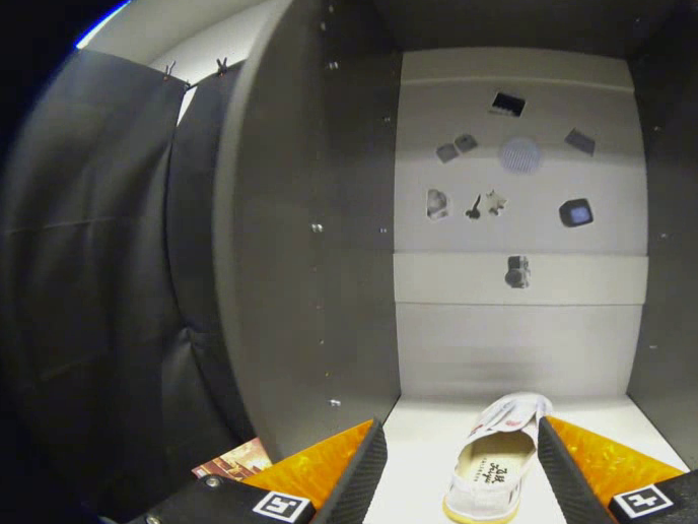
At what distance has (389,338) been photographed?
41.9 cm

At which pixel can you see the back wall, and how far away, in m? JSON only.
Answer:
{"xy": [519, 212], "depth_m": 0.380}

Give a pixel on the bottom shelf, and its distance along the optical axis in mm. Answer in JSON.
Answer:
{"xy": [424, 456], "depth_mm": 294}

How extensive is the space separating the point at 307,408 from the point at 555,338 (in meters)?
0.327

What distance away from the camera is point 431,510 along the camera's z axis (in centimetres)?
20.6

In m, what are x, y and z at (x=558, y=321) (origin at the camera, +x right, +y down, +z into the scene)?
(0.265, 0.087, 0.358)

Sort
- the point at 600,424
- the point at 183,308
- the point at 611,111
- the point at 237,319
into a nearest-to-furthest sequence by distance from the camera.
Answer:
the point at 237,319
the point at 600,424
the point at 611,111
the point at 183,308

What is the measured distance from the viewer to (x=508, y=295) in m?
0.387

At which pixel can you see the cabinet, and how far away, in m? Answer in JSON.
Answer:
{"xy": [312, 243], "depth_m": 0.265}

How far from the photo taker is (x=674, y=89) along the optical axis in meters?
0.186

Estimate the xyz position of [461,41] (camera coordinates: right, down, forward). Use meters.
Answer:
(0.127, -0.393, 0.383)

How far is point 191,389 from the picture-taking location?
883 millimetres

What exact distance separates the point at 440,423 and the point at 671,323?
31.6cm

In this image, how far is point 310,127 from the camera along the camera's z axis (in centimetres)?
24.9

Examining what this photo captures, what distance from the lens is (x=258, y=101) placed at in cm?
18.8

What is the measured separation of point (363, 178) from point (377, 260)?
0.364ft

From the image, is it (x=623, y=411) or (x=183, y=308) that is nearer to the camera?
(x=623, y=411)

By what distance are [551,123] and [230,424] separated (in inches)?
46.99

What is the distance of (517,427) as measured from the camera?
24.1 cm
